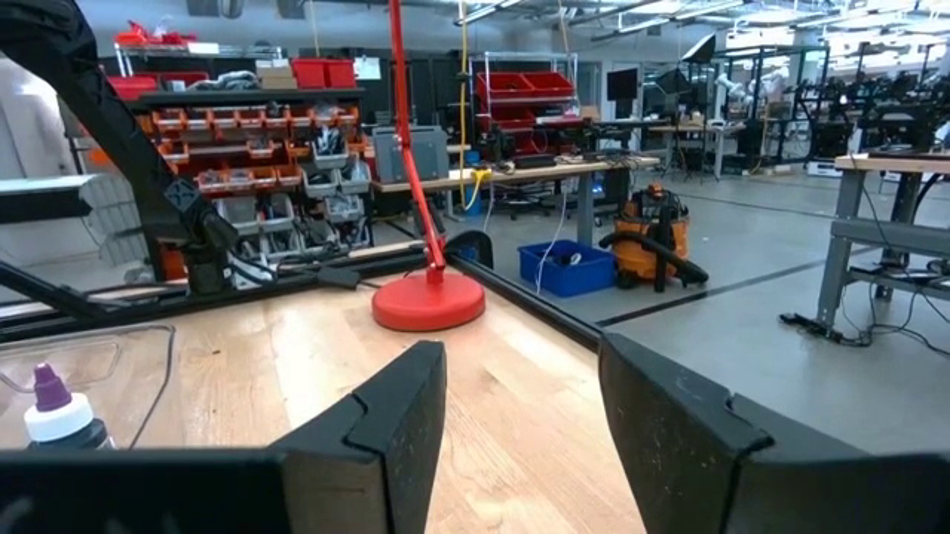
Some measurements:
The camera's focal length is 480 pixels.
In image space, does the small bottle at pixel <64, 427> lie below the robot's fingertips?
Yes
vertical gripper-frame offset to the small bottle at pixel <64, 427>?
Down: 11.7 cm
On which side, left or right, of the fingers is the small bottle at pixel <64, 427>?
Left
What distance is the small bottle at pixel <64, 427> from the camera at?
About 26.0 cm
